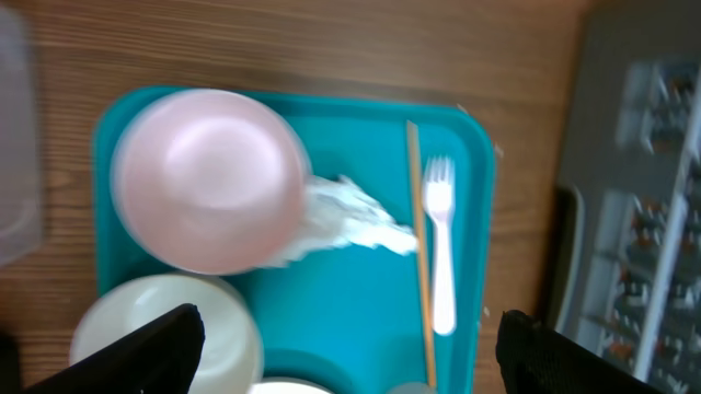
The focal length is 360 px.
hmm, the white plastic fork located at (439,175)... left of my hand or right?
The side of the gripper that the white plastic fork located at (439,175) is on is the right.
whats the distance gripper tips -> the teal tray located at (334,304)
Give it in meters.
The separation between the fingertips and the teal tray located at (334,304) measures 0.218 meters.
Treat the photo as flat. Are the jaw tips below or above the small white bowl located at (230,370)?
The jaw tips appear above the small white bowl located at (230,370) in the photo.
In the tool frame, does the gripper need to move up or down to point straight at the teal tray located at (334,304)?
To aim directly at the teal tray located at (334,304), the end effector must shift, in its own frame, down.
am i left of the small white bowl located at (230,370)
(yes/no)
no
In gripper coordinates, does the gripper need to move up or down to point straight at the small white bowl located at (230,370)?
For pointing at the small white bowl located at (230,370), the required vertical shift in the end effector's frame is down.
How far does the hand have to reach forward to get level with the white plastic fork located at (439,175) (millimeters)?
In the gripper's forward direction, the gap from the tips to the white plastic fork located at (439,175) measures 207 millimeters.
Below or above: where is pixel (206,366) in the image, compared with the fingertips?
In the image, pixel (206,366) is below the fingertips.
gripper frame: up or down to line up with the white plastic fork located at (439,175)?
To aim directly at the white plastic fork located at (439,175), the end effector must shift, in its own frame, down.
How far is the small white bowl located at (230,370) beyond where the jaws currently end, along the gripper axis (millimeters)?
Projected onto the approach axis, the distance from the fingertips to the small white bowl located at (230,370) comes to 122 millimeters.
